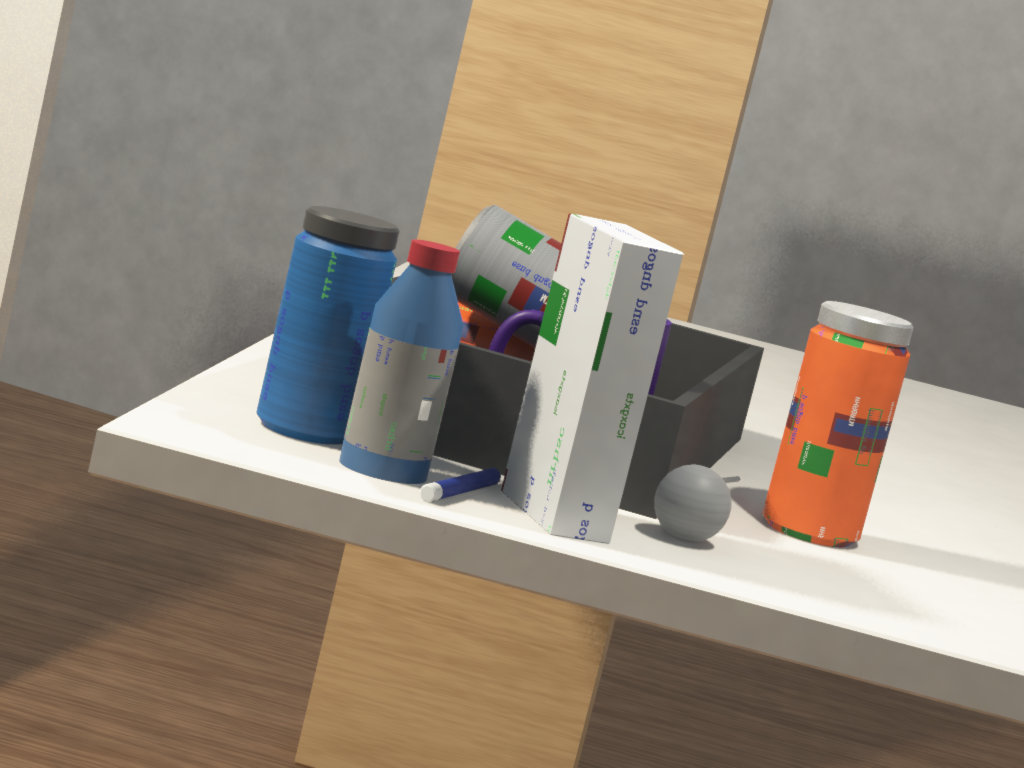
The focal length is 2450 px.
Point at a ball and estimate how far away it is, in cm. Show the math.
Position in the image: (692, 503)
Edge pixels: (654, 503), (730, 503)
Apparent size = 730 - 654 = 76 px
True size ~ 4.6 cm
Distance from the camera = focal length * true size / apparent size = 2450 * 4.6 / 76 = 148.3 cm
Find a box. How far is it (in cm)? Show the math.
Position in the image: (590, 377)
Edge pixels: (550, 534), (627, 226)
Apparent size = sqrt((627 - 550)**2 + (534 - 226)**2) = 317 px
True size ~ 19.0 cm
Distance from the camera = focal length * true size / apparent size = 2450 * 19.0 / 317 = 146.8 cm
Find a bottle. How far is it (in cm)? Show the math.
Position in the image: (406, 370)
Edge pixels: (380, 479), (436, 243)
Apparent size = sqrt((436 - 380)**2 + (479 - 243)**2) = 243 px
True size ~ 14.7 cm
Distance from the camera = focal length * true size / apparent size = 2450 * 14.7 / 243 = 148.2 cm
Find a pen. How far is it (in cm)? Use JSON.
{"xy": [460, 484], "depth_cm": 148.2}
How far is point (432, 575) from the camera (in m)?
3.018
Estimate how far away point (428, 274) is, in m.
1.474
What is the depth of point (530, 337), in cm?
173.7
